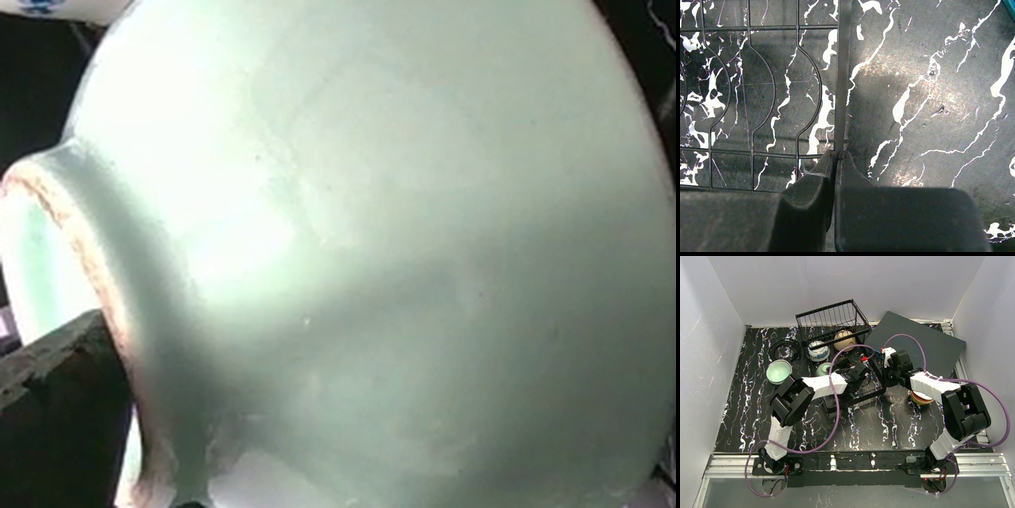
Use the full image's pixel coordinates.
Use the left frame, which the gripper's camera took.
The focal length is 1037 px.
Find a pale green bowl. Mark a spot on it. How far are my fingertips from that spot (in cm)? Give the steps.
Where the fingertips would meet: at (403, 334), depth ≈ 14.9 cm
Pale green bowl: at (382, 202), depth ≈ 11.9 cm
Ahead = object depth − fingertip depth = 11.9 − 14.9 = -3.0 cm
Right of the fingertips ≈ -0.2 cm
Down from the fingertips ≈ -1.9 cm
Total distance = √(ahead² + right² + down²) = √((-3.0)² + (-0.2)² + (-1.9)²) = 3.6 cm
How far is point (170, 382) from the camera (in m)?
0.125
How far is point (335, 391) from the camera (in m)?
0.122
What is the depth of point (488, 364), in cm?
12.2
